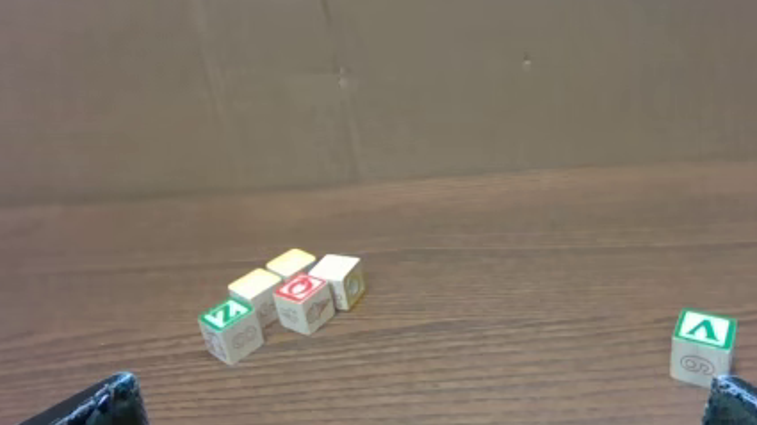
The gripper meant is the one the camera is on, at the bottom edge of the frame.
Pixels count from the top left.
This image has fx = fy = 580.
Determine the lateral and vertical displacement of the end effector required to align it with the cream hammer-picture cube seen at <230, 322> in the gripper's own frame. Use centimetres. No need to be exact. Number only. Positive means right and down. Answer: [-13, 17]
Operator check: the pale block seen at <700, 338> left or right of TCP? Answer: right
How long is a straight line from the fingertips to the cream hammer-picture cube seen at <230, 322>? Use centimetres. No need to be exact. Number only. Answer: 33
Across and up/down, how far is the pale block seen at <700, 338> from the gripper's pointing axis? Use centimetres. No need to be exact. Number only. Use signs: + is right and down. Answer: [15, 13]
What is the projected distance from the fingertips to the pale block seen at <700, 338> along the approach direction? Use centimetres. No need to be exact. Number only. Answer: 18
